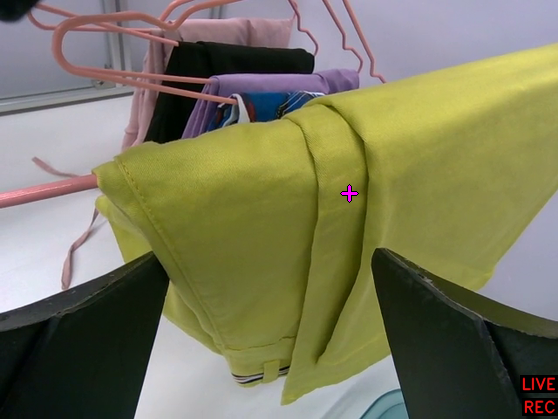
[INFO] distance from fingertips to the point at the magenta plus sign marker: 0.044 metres.
